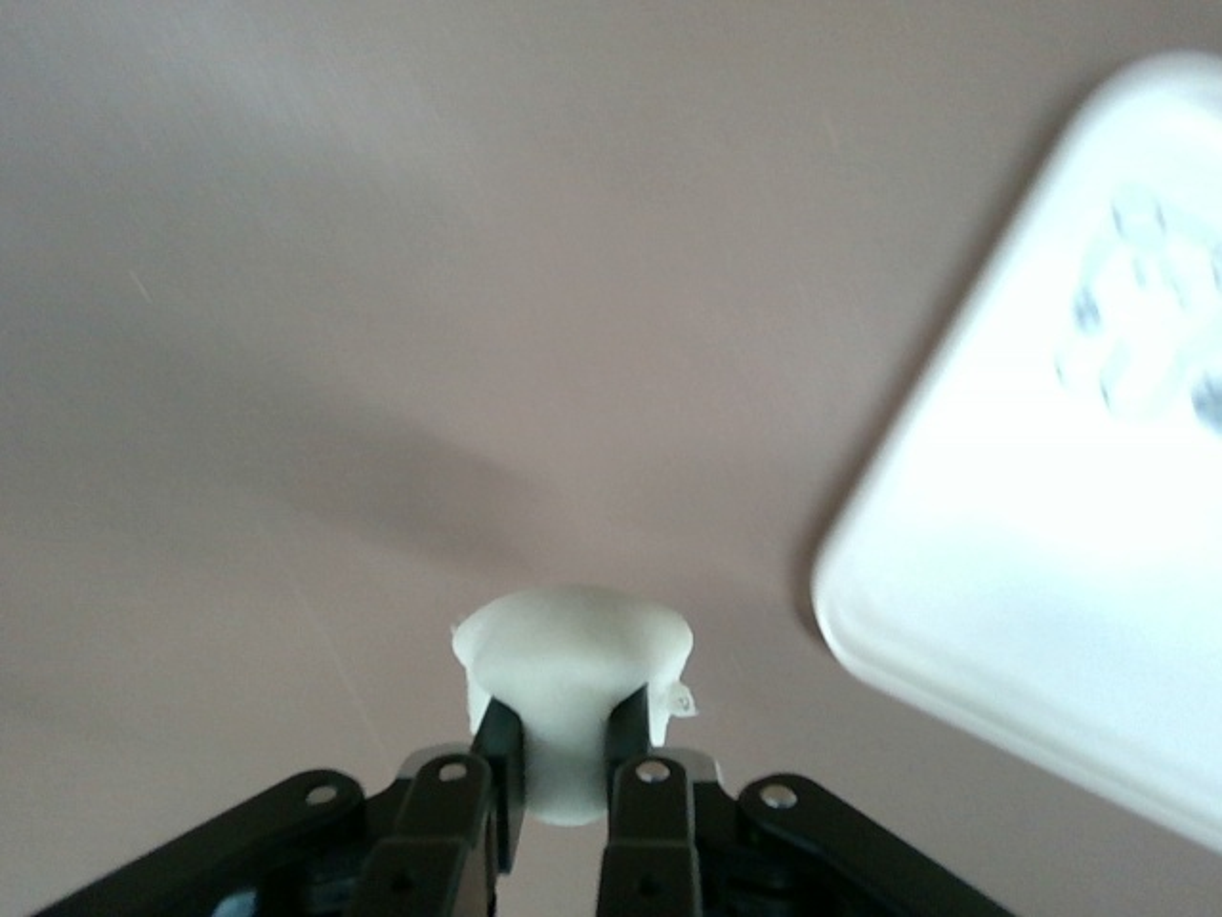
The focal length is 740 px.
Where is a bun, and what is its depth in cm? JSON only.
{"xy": [573, 650], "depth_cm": 14.1}
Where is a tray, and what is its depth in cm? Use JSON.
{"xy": [1032, 574], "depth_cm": 26.4}
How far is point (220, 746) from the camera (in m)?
0.28
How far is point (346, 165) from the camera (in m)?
0.24
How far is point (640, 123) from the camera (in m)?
0.23
